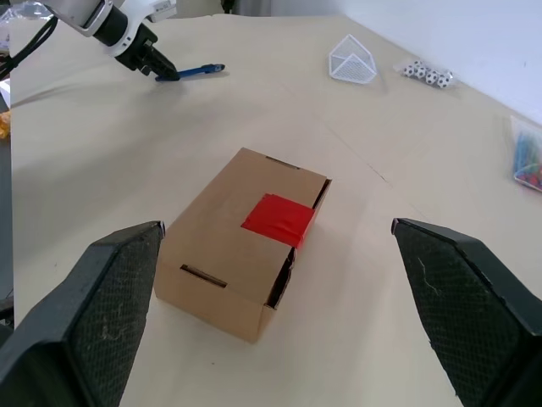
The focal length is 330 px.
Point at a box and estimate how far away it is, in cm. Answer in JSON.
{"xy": [229, 250], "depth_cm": 23.0}
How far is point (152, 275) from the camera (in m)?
0.094
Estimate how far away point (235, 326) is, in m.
0.232
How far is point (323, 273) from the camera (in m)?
0.292
